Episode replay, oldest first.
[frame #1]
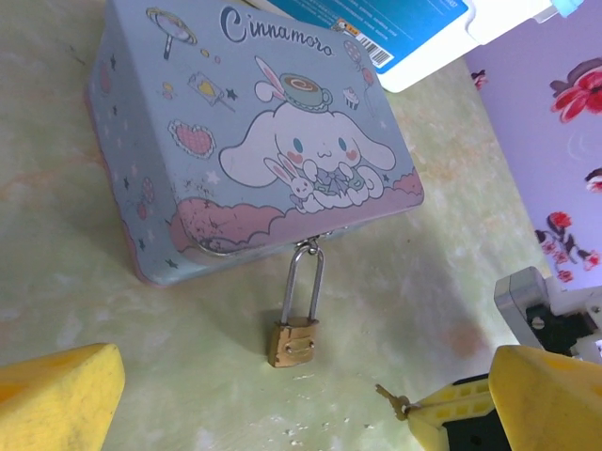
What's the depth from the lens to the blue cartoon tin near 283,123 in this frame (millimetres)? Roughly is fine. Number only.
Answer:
186
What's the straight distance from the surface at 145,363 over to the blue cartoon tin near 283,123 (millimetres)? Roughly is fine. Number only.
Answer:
137
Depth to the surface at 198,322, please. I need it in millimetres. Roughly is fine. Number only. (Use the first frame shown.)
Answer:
202
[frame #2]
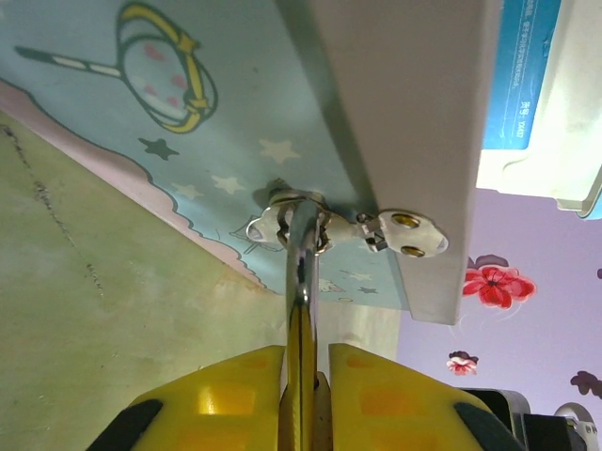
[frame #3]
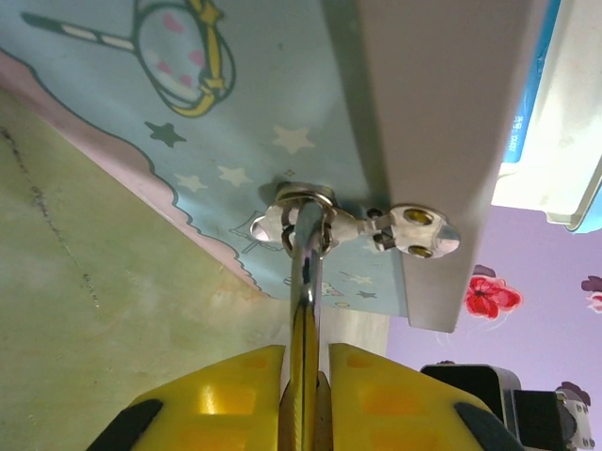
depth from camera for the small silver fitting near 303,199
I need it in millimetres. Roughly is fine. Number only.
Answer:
72
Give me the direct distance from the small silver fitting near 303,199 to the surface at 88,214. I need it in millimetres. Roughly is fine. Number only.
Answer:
44
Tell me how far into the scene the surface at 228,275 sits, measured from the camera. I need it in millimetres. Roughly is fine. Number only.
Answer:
127
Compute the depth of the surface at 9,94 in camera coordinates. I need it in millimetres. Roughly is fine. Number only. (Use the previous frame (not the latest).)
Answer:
60
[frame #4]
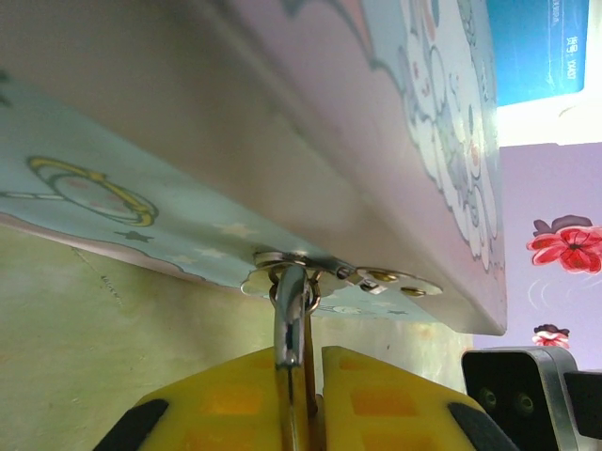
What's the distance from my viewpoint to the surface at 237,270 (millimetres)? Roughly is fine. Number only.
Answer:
92
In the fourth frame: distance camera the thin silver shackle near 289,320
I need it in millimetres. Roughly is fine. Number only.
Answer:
68
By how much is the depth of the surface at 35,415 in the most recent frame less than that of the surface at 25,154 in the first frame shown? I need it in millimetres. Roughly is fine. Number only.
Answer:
104
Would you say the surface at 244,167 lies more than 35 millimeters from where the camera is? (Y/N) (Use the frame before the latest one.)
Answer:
Y.
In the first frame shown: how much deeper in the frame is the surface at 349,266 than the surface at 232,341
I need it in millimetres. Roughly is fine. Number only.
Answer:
79
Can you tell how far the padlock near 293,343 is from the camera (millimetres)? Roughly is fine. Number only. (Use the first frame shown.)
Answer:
215
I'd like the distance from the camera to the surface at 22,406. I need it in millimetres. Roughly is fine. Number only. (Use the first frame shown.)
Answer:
63
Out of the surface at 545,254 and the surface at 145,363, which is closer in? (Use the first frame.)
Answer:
surface at 145,363
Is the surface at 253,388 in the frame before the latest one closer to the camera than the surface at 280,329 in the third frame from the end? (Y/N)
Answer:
Y.
